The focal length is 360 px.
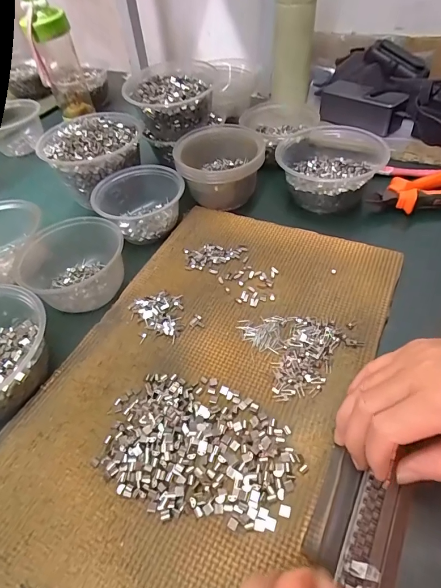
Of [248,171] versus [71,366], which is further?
[248,171]

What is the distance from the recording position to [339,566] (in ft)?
0.708

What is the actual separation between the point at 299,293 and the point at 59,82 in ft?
2.272

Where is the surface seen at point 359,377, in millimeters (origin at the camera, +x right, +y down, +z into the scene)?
(107, 64, 276)

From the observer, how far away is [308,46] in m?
0.598

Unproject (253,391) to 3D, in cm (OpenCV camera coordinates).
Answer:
(2.8, 8.4, 31.1)

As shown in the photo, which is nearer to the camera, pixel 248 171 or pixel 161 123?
pixel 248 171

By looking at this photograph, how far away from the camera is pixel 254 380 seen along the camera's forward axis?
31.8 centimetres

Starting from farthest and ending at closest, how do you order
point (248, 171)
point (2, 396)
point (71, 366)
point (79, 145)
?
point (79, 145) → point (248, 171) → point (71, 366) → point (2, 396)

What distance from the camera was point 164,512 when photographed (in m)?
0.251

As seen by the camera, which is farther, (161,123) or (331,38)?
(331,38)

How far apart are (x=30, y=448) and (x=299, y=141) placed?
48.5 cm

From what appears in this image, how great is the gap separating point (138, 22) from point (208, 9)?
15.6 cm

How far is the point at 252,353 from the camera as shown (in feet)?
1.098

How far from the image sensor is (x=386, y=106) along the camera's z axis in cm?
53.8

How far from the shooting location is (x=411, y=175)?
0.497 meters

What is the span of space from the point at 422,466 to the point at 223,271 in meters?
0.258

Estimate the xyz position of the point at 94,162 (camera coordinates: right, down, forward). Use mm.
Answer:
(-163, -171, 465)

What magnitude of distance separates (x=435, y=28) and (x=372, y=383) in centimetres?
72.5

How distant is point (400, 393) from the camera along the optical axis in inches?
8.89

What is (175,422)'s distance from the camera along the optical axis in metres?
0.290

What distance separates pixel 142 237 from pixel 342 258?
241 millimetres

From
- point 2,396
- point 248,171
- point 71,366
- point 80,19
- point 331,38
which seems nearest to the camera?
point 2,396
